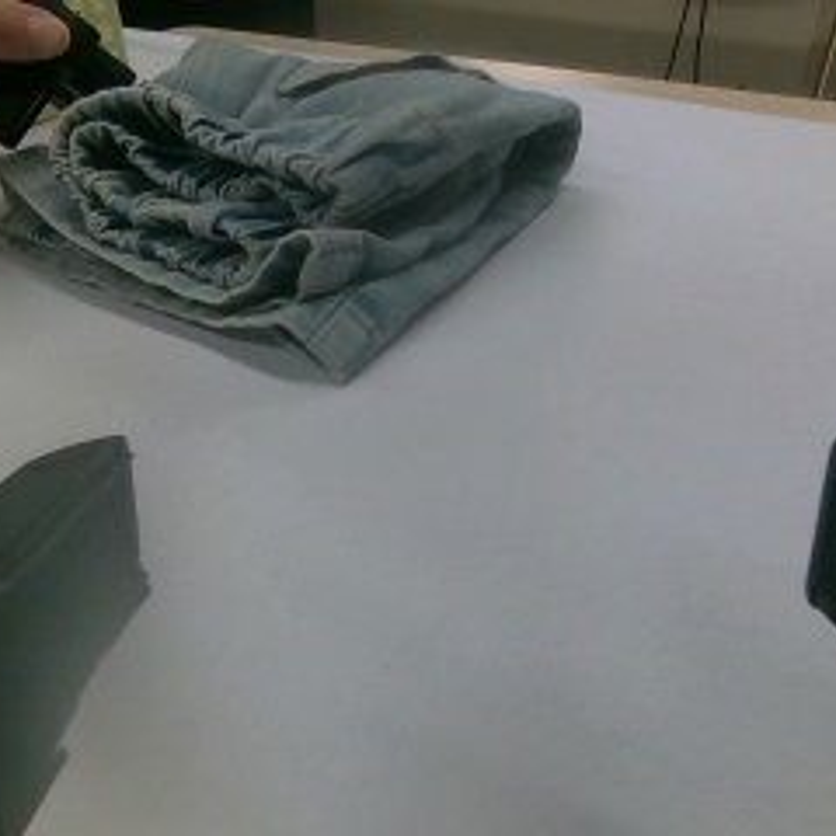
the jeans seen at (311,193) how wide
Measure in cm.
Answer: 15.9 cm
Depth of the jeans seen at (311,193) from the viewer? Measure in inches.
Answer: 9.4 in.
